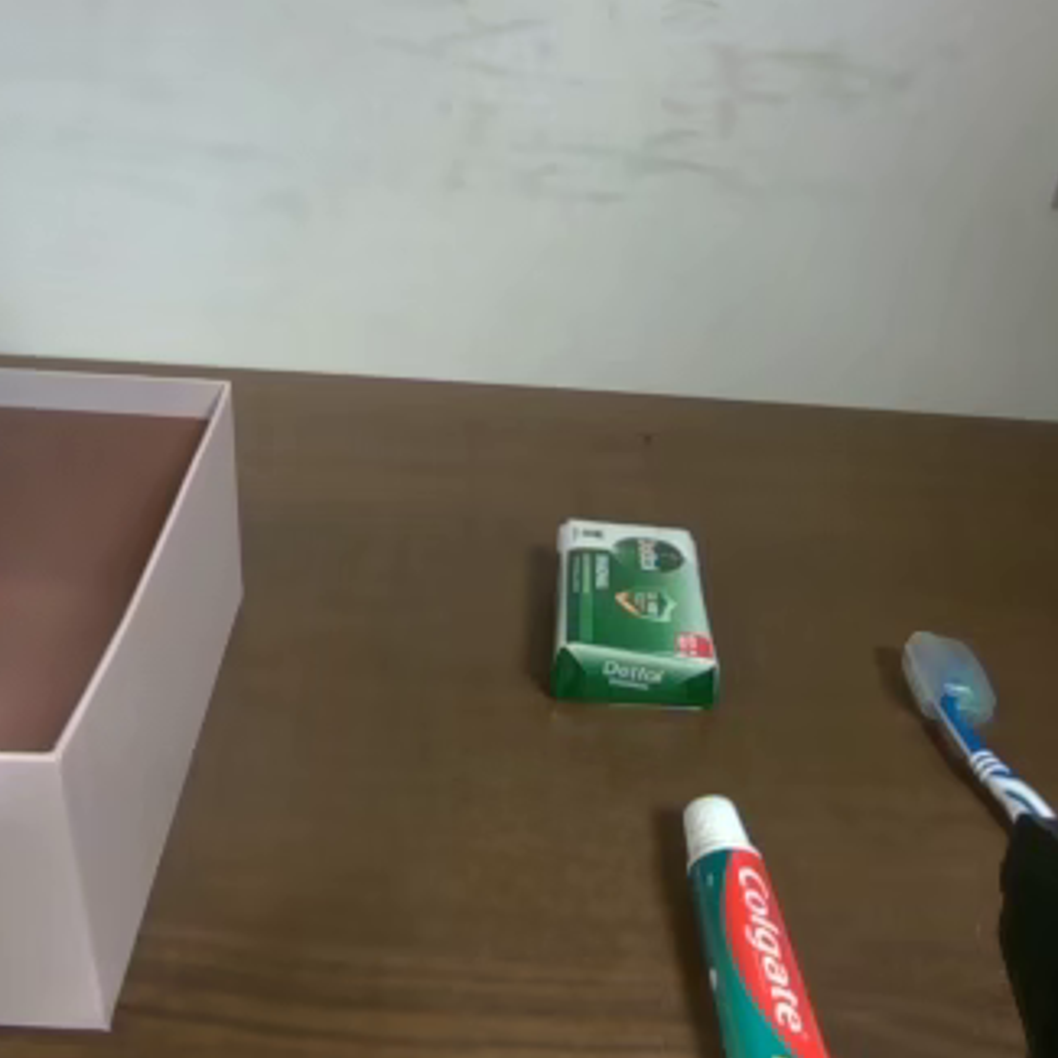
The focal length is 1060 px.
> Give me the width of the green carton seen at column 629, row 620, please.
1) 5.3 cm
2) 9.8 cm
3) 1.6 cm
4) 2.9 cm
1)
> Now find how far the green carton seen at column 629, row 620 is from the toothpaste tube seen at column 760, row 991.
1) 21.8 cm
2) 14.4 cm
2)
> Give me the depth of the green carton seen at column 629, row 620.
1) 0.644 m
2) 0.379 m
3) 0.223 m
2)
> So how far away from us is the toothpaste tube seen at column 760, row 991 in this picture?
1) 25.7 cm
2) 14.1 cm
1)
